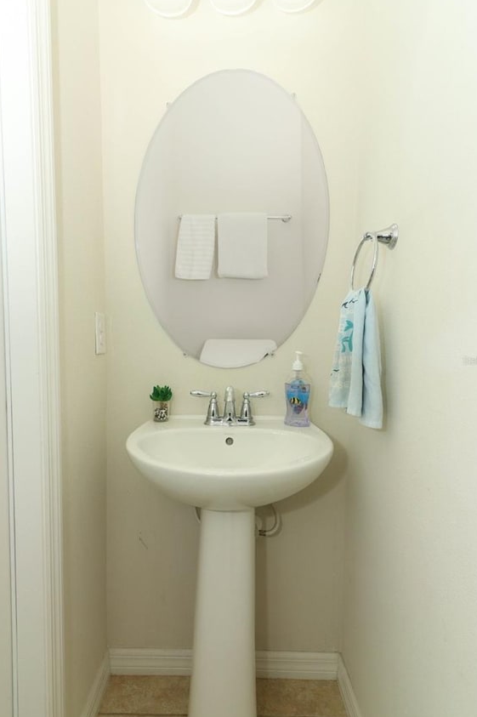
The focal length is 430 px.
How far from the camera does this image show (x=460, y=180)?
2.35 feet

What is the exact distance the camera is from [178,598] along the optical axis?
1424mm

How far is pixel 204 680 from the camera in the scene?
1.10 meters

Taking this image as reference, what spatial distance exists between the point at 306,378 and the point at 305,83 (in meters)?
0.92

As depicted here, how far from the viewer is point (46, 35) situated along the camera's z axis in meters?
0.94

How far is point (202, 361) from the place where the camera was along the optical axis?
138cm

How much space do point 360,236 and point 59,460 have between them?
105 cm

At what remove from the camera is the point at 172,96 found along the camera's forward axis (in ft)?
4.39

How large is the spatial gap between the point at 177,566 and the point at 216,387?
611 mm

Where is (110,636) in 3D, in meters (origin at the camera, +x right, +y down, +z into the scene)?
(-0.43, 0.93, 1.43)

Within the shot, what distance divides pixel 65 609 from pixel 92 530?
0.24 meters

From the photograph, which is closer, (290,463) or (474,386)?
(474,386)

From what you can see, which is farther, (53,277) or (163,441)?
(163,441)

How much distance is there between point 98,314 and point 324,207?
0.78 metres

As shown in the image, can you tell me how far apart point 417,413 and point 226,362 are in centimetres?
66

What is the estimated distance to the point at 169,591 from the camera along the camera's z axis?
1.43 meters

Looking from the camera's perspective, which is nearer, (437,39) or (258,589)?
(437,39)

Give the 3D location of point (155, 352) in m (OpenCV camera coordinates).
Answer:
(-0.27, -0.02, 1.38)

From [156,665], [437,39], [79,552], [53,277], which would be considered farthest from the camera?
[156,665]

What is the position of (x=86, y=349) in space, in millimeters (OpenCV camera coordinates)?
(-430, -26, 1211)

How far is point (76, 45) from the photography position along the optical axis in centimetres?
114

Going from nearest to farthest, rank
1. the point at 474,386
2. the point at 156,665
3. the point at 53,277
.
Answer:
the point at 474,386 < the point at 53,277 < the point at 156,665

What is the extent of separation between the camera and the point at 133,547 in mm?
1417
